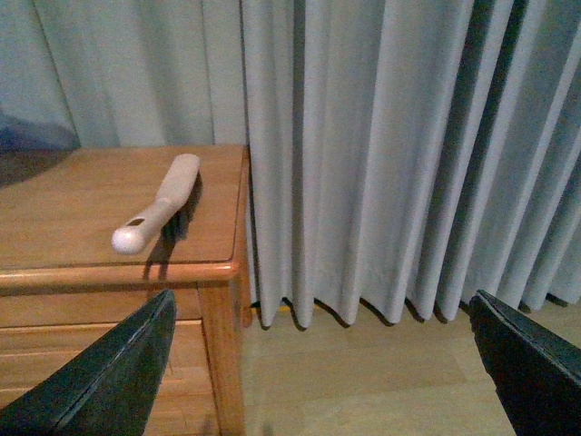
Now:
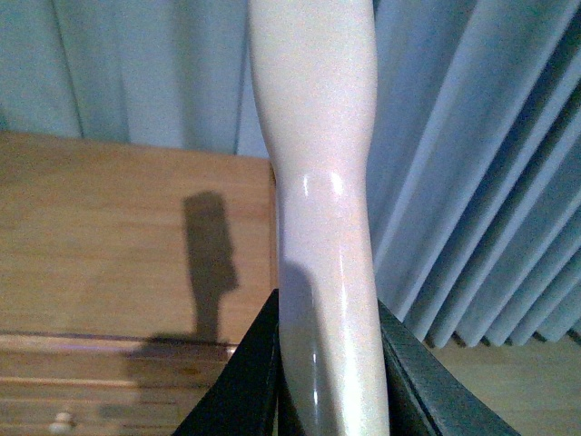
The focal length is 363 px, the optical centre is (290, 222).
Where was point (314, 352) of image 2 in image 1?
out of view
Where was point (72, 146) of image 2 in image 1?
[70, 155]
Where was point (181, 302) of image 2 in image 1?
hidden
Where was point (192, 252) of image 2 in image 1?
hidden
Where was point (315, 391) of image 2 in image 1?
out of view
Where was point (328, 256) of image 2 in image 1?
out of view
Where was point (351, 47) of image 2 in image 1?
out of view
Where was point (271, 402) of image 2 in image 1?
on the gripper
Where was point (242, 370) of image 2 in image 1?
on the gripper
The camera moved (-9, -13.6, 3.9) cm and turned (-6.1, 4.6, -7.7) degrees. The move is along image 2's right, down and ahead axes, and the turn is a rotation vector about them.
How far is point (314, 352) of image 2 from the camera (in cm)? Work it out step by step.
In image 1: out of view, so can't triangulate
Estimated depth ≈ 7.2 cm
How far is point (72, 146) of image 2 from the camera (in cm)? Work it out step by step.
In image 1: (70, 155)
Lens distortion: small
With the camera's turn undone = (70, 155) rotated by (6.1, -4.6, 7.7) degrees = (35, 75)
Disparity in y = 75 − 146 = -71 px
Pixels from centre = 75 − 222 = -147 px
Depth = (focal length × move down − pixels from centre × move ahead) ÷ disparity = (363 × (-13.6) − (-147) × 3.9) ÷ (-71) = (-4936.8 − (-573.3)) ÷ (-71) = -4363.5 ÷ (-71) = 61.5 cm
